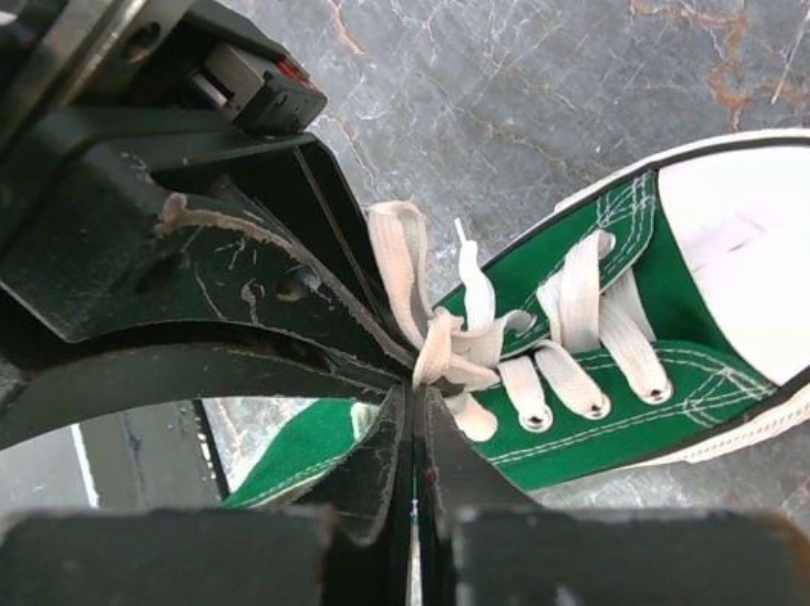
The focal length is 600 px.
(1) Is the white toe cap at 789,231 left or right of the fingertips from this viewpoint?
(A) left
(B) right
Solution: B
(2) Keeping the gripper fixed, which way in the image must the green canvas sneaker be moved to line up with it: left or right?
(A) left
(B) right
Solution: A
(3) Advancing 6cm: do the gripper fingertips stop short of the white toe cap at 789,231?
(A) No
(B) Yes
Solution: A
